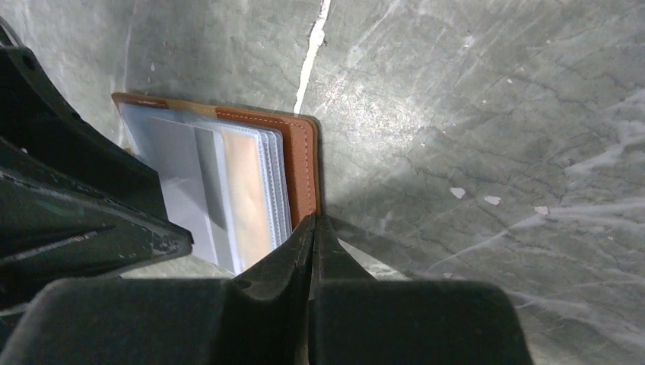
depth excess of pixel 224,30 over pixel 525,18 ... 6 cm
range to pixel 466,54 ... 9 cm
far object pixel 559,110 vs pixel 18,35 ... pixel 18,35
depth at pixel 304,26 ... 12 cm
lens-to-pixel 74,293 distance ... 3 cm
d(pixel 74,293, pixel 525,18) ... 10 cm
